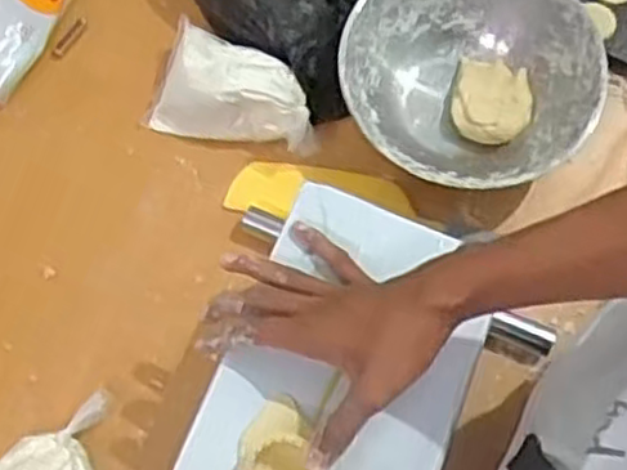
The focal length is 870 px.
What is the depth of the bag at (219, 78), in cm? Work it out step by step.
Edges: (159, 85), (314, 140)
Physical size ~ 14.7 cm
Apparent size = sqrt((314 - 159)**2 + (140 - 85)**2) = 164 px
Depth = focal length * physical size / apparent size = 870 * 14.7 / 164 = 78.0 cm
